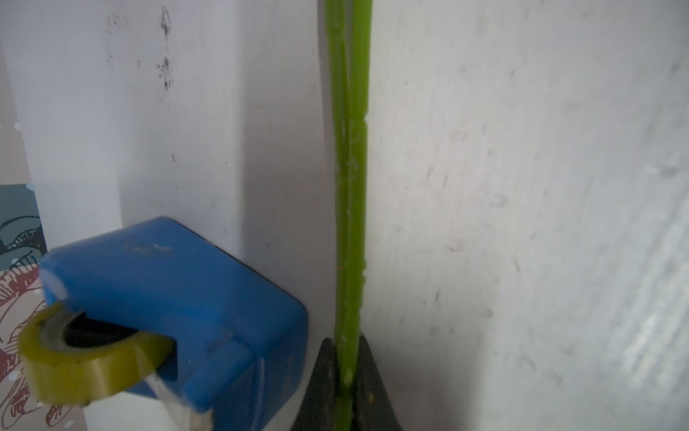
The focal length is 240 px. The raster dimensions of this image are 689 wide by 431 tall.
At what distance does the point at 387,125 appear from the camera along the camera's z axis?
0.08m

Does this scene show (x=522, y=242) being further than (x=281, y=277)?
No

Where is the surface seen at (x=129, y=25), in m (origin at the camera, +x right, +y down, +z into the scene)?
(-0.113, -0.092, 0.128)

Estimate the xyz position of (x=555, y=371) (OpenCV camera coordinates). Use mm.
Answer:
(60, 42, 68)

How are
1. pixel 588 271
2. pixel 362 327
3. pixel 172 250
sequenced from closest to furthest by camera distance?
pixel 588 271 → pixel 362 327 → pixel 172 250

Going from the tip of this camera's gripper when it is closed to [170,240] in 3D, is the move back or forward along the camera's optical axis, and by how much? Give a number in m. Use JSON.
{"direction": "forward", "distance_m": 0.027}

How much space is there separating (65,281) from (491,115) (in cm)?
16.3

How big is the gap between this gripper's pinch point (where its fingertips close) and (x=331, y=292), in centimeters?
2.0

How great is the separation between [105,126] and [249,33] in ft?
0.45

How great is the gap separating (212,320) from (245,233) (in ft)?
0.12

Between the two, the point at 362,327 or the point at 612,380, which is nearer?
the point at 612,380

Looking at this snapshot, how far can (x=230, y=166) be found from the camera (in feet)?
0.37

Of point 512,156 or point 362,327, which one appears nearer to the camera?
point 512,156

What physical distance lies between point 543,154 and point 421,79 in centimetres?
3.7

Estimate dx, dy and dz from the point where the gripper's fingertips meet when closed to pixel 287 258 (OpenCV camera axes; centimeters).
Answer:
(-2.4, -3.1, 1.1)

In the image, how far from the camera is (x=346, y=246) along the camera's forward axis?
8.7 cm

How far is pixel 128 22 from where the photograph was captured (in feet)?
0.42

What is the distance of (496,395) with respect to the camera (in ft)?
0.25

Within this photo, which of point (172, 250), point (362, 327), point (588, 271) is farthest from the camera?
point (172, 250)

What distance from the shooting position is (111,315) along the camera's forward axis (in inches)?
3.70

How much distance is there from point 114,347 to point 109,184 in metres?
0.13

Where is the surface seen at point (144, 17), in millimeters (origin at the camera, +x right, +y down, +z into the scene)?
(-99, -90, 121)

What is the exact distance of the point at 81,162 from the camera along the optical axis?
0.18 m

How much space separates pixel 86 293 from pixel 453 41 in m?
0.15

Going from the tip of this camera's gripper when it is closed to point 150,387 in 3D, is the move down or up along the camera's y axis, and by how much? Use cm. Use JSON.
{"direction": "down", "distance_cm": 1.9}

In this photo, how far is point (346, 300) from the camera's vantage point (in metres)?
0.09

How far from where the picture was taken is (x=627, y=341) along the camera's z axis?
6.0 centimetres
